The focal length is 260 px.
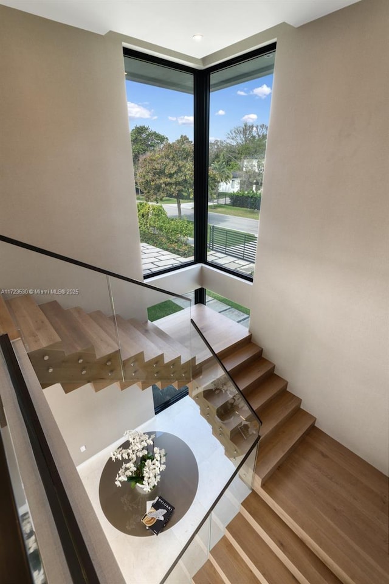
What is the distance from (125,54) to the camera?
3.47 meters

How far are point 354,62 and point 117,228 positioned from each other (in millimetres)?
3161

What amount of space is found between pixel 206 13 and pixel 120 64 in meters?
1.22

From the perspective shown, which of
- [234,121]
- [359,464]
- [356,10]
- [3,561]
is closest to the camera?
[3,561]

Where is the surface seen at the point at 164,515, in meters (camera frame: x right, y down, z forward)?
(-0.41, 3.06, 3.63)

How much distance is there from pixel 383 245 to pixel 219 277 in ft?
9.01

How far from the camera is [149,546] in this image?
3627mm

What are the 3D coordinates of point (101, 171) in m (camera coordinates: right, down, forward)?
(-1.20, -1.56, 3.43)

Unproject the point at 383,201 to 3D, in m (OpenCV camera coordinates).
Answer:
(1.84, -0.89, 2.59)

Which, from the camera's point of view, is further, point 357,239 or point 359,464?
point 359,464

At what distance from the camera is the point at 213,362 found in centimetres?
361

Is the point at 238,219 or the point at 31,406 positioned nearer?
the point at 31,406

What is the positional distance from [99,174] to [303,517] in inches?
185

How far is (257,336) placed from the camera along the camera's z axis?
14.5 feet

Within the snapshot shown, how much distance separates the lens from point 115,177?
3568 millimetres

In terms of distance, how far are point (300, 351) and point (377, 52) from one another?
3.29 metres

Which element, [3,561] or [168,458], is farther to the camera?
[168,458]

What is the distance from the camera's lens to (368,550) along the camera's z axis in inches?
105

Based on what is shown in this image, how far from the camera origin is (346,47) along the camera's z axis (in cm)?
252

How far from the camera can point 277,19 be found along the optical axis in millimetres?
2646

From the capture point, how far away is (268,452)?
3428 mm

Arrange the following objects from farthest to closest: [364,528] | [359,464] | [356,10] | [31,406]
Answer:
[359,464]
[364,528]
[356,10]
[31,406]

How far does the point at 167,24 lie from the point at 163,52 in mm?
906
